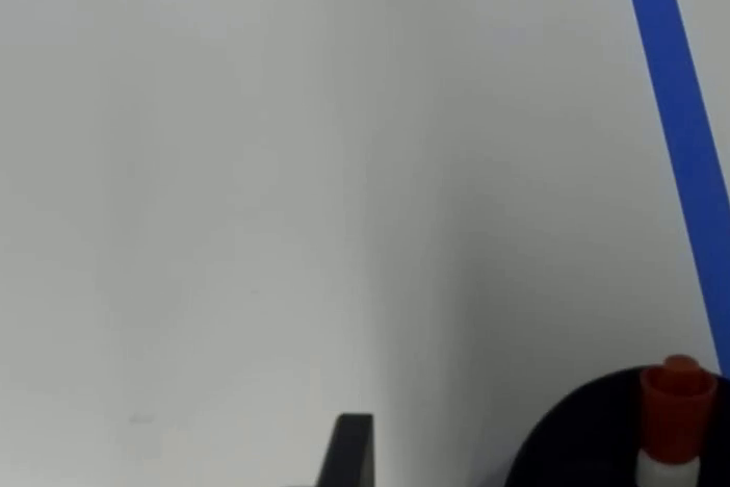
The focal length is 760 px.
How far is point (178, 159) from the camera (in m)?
0.31
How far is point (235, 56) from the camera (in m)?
0.33
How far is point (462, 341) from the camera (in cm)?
30.6
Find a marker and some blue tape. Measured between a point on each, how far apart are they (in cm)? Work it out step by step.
Marker: pixel (678, 387), depth: about 19.6 cm
Blue tape: pixel (697, 167), depth: about 34.8 cm
Gap in the image plane: about 11.1 cm
Depth gap = 34.8 - 19.6 = 15.2 cm
Straight-line distance = sqrt(gap in the image plane^2 + depth gap^2) = sqrt(11.1^2 + 15.2^2) = 18.8 cm
